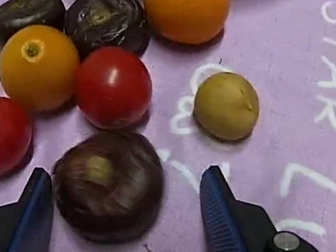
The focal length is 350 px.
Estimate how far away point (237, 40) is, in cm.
16.3
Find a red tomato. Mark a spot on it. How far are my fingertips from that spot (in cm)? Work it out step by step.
Where the fingertips would meet: pixel (131, 184), depth ≈ 12.9 cm
Red tomato: pixel (114, 87), depth ≈ 12.7 cm
Ahead = object depth - fingertip depth = 12.7 - 12.9 = -0.2 cm
Right of the fingertips ≈ -0.6 cm
Down from the fingertips ≈ -3.7 cm
Distance = √(ahead² + right² + down²) = √((-0.2)² + (-0.6)² + (-3.7)²) = 3.8 cm
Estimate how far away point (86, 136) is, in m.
0.143
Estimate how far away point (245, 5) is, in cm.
17.7
